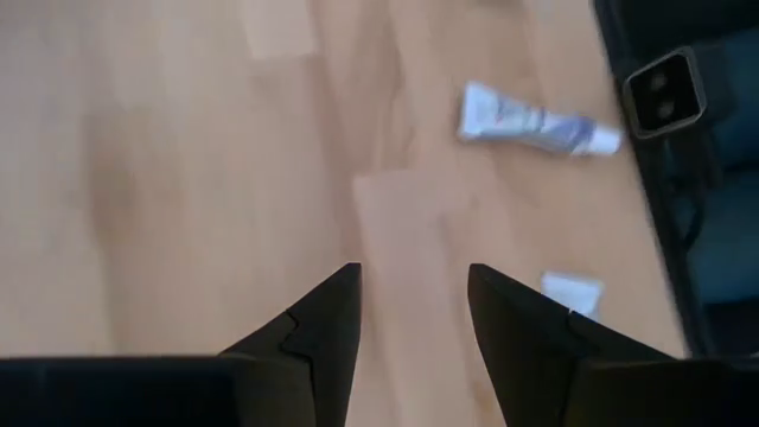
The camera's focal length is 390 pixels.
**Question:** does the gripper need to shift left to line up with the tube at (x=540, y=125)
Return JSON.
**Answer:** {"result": false}

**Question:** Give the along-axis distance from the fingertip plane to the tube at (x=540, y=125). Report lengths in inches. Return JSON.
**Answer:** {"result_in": 5.5}

